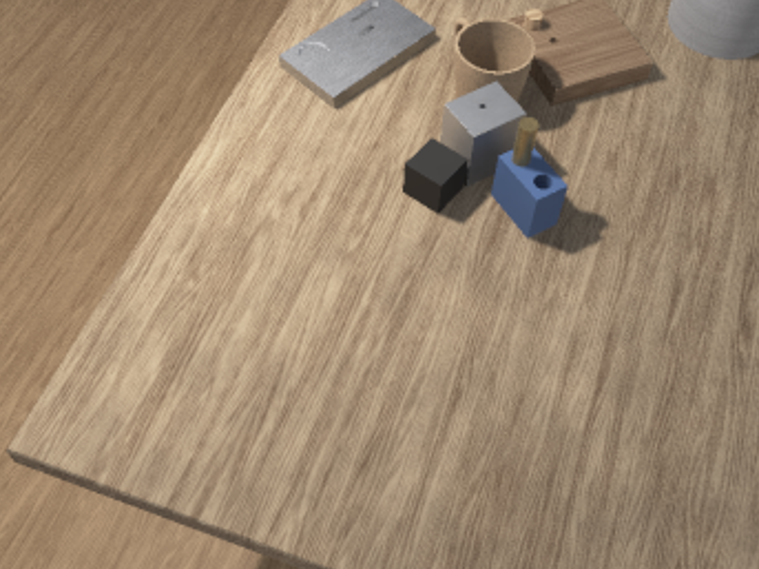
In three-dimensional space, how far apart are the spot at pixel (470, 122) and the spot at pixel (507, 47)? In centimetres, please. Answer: 16 centimeters
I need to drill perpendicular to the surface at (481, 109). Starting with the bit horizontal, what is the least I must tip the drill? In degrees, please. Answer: 90°
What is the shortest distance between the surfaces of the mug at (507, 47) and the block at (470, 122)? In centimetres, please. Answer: 1 centimeter
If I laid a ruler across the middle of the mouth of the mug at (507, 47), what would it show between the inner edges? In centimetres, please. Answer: 8 centimeters
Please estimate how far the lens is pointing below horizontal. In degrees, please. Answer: 57°
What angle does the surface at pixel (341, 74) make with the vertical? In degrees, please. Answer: 89°
